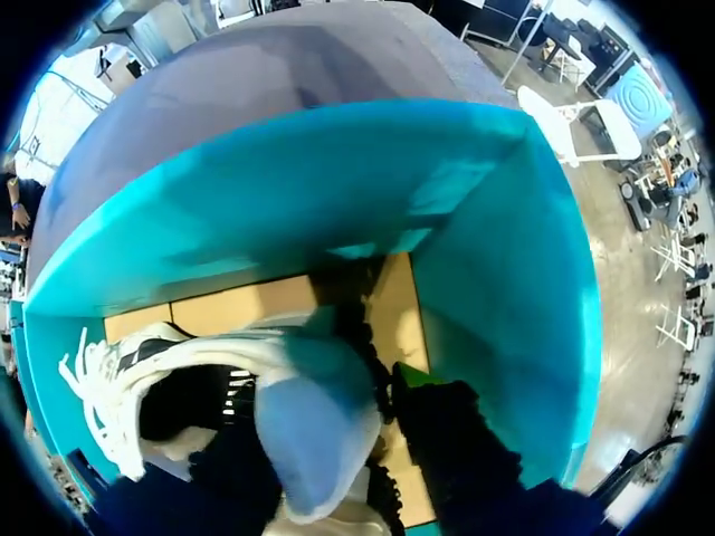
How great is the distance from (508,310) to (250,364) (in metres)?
0.09

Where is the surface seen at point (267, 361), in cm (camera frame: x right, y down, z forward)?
(-2.9, 2.9, 7.1)

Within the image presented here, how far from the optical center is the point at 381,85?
0.671ft

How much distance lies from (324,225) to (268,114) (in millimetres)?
203

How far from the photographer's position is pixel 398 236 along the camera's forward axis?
4.82 inches

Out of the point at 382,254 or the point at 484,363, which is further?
the point at 382,254

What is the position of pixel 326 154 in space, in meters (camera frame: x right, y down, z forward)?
(-0.006, -0.026, 0.047)

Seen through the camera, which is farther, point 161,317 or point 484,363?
point 161,317

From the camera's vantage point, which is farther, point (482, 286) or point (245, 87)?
point (245, 87)

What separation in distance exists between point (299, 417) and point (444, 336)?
0.328ft

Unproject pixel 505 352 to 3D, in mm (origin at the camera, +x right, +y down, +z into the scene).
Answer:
(53, 28, 68)

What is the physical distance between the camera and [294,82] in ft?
0.67

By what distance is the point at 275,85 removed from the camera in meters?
0.20

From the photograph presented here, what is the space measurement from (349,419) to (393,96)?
0.913 feet

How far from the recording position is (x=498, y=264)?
0.221 ft

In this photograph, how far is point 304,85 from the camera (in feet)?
0.67

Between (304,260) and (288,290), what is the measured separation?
44mm

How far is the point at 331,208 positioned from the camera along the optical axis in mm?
74

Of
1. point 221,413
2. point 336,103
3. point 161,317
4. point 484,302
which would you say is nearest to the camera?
point 484,302

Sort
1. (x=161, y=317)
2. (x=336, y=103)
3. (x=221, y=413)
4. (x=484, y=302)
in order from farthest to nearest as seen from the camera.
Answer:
(x=336, y=103)
(x=161, y=317)
(x=221, y=413)
(x=484, y=302)

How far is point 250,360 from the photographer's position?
0.247 feet

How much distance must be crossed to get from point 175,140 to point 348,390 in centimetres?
32.7

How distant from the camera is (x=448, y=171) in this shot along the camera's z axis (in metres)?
0.06
